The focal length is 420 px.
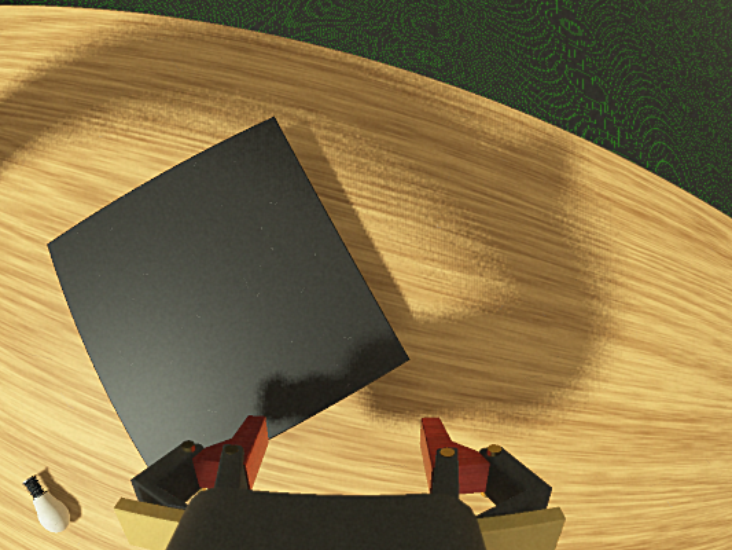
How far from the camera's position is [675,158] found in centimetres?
128.6

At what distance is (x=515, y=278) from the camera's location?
9.08 inches

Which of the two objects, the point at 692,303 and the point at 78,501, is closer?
the point at 78,501

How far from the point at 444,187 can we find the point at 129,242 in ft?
0.548

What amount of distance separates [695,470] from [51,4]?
1.973m

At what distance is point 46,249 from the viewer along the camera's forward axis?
195 mm

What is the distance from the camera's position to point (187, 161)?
183 millimetres

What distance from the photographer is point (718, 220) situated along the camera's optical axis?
0.265m

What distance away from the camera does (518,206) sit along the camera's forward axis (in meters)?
0.236

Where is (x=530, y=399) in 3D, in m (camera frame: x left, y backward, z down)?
(-0.094, -0.223, 0.072)

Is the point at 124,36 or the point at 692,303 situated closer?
the point at 124,36

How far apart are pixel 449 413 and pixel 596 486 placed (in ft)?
0.401

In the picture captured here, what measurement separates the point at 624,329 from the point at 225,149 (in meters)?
0.258

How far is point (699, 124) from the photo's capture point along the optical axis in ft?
4.412

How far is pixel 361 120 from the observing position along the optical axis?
22.9 cm

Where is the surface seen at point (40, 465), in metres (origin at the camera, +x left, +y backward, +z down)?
(0.190, -0.179, 0.113)
